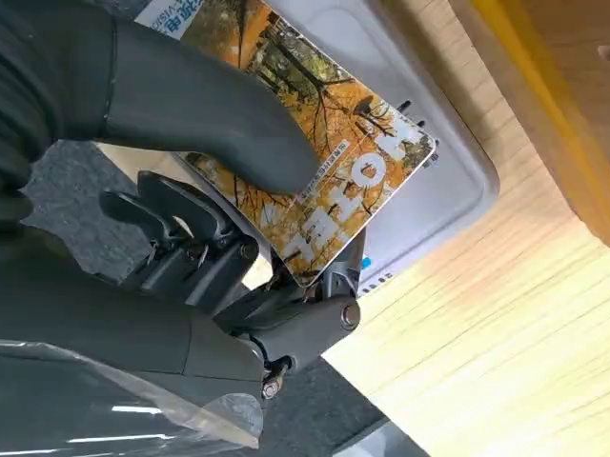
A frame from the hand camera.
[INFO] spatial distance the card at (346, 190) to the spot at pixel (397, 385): 120 millimeters
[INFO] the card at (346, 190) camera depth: 122 millimeters
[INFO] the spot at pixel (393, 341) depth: 188 millimeters
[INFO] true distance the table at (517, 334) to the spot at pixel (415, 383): 52 millimeters
